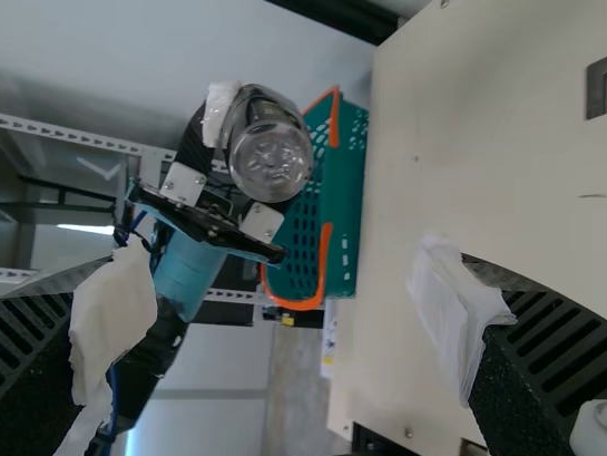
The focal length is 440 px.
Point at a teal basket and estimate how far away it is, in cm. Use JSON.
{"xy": [346, 195], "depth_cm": 69.5}
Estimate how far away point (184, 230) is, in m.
0.41
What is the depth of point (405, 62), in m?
0.63
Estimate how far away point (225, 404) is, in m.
2.79
